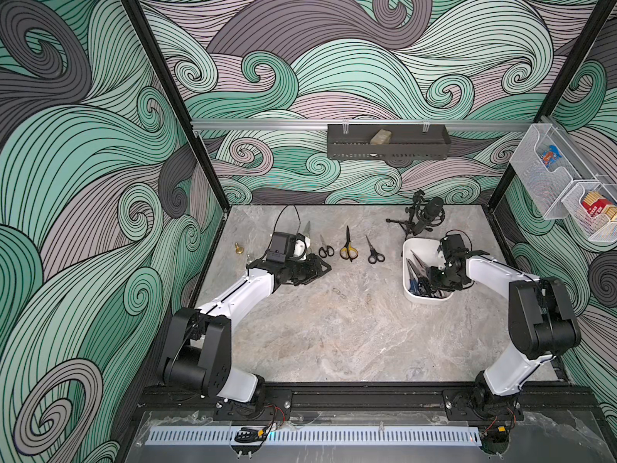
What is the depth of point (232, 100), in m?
0.933
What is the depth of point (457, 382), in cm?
80.4
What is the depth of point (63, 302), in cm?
55.5
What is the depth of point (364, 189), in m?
1.218
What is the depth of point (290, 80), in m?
0.875
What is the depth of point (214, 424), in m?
0.723
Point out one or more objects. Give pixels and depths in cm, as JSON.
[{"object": "yellow black handled scissors", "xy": [348, 250], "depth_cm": 107.0}, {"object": "small black scissors", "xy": [324, 250], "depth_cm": 108.7}, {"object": "beige sponge block", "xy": [382, 137], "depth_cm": 92.7}, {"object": "white perforated strip", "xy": [379, 435], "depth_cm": 71.1}, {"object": "red yellow small boxes", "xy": [595, 203], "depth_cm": 67.1}, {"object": "black base rail", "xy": [501, 401], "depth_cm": 64.8}]
